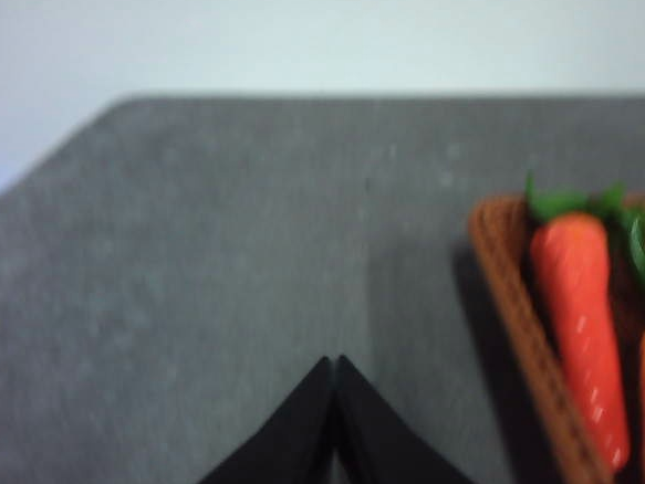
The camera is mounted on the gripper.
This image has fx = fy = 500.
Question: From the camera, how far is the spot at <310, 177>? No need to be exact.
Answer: I'd say 50 cm.

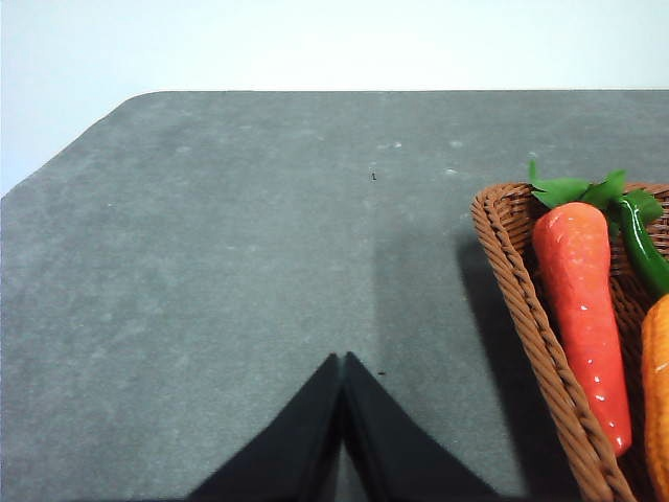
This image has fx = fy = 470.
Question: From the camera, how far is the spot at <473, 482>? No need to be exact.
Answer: I'd say 7 cm.

